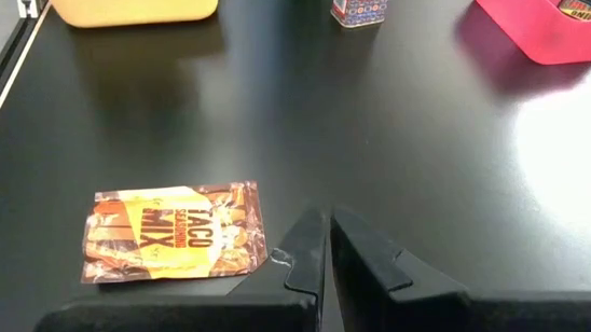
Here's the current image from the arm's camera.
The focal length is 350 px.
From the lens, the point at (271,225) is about 0.282 m away.
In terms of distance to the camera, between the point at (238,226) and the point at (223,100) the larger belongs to the point at (223,100).
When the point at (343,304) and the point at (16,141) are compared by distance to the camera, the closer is the point at (343,304).
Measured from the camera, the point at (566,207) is 0.313 m away.
